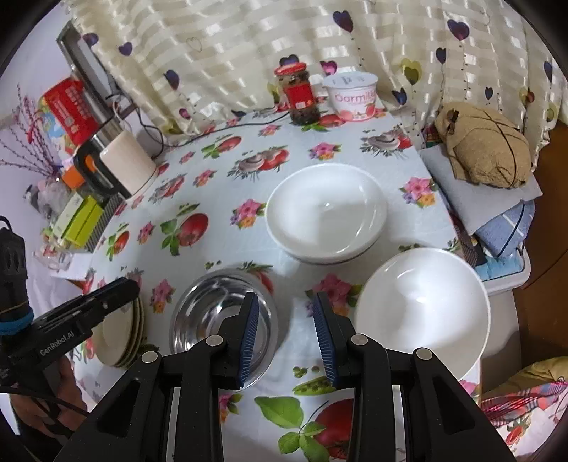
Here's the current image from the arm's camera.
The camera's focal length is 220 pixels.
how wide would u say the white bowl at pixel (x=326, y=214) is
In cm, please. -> 10.9
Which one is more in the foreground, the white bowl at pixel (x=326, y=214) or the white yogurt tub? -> white bowl
